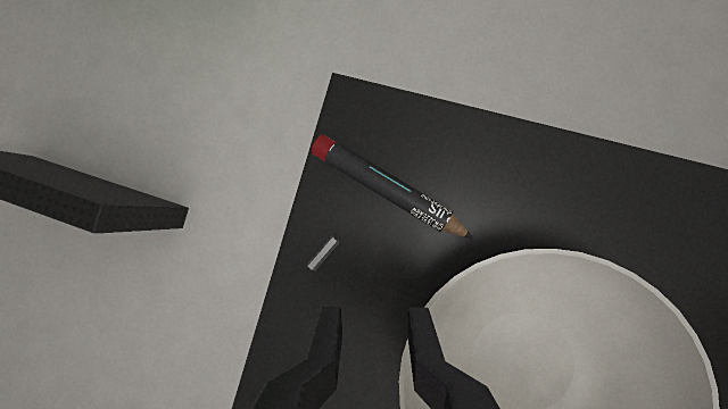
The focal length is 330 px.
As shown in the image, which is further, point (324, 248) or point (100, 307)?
point (100, 307)

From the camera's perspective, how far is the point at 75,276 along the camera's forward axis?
4.552ft

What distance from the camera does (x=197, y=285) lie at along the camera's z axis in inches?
51.47

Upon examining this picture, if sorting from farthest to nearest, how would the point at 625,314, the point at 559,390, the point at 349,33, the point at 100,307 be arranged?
the point at 100,307 > the point at 349,33 > the point at 559,390 > the point at 625,314

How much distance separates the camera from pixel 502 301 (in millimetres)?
251

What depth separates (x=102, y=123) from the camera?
1.392 metres

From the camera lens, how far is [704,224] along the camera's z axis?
23.8 centimetres

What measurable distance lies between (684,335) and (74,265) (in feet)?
6.136

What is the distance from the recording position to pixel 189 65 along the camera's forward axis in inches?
52.87

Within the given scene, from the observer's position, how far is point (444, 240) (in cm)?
26.4

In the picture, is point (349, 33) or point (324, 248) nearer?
point (324, 248)

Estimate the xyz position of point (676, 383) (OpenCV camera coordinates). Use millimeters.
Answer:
(197, 113, 206)

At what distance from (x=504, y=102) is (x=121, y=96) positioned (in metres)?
1.552

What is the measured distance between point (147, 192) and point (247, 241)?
0.486 m

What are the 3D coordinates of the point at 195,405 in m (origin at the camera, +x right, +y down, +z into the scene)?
(-0.671, 0.797, 1.293)

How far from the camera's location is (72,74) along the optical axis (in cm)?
142.1

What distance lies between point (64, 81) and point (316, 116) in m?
1.159
